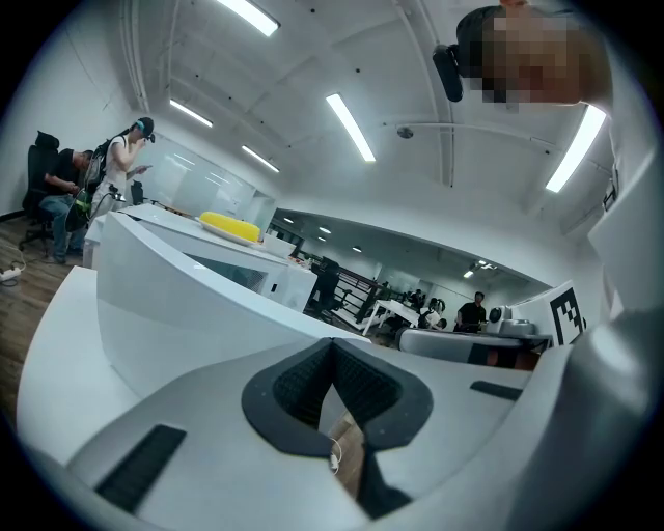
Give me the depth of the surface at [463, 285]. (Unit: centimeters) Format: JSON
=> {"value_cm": 430.0}
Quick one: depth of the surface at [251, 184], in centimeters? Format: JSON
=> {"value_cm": 453.5}
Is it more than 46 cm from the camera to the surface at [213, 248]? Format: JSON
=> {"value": false}
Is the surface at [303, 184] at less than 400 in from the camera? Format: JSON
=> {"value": true}
